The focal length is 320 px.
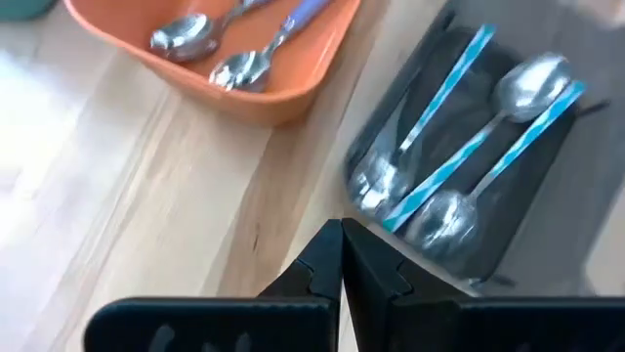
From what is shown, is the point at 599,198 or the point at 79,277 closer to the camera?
the point at 79,277

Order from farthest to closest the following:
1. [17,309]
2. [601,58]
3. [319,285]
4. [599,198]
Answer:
[601,58]
[599,198]
[17,309]
[319,285]

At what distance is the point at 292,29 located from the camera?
0.237 m

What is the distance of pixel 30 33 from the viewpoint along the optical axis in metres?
0.239

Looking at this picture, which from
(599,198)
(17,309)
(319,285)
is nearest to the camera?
(319,285)

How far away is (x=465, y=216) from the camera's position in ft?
0.735

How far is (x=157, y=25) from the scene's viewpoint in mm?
228

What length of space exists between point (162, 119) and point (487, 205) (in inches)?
9.61

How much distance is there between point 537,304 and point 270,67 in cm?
22.8

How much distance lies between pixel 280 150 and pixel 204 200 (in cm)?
6.4

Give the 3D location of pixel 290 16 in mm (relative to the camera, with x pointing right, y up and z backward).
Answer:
(-18, 123, -237)

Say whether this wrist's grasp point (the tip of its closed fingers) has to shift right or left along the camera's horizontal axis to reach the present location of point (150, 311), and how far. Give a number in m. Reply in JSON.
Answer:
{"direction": "left", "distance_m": 0.028}

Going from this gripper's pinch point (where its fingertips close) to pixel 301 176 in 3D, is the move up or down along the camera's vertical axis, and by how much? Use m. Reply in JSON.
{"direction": "up", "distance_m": 0.021}

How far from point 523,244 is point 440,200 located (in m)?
0.066

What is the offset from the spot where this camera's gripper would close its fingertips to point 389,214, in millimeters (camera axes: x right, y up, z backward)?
(42, -6, -114)

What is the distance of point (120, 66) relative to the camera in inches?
9.32

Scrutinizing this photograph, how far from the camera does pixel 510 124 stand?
0.780ft

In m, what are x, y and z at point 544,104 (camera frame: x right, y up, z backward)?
(0.174, 0.057, -0.237)

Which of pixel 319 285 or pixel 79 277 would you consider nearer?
pixel 319 285

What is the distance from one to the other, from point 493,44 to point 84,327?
14.17 inches

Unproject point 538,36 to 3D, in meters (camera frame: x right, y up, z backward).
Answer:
(0.181, 0.115, -0.253)

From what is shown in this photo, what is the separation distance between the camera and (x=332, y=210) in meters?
0.224

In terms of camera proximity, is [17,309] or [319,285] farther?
[17,309]

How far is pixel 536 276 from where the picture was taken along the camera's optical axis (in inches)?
8.65

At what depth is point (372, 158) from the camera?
0.757ft

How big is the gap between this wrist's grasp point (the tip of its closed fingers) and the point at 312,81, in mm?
85

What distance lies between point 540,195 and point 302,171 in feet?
0.570
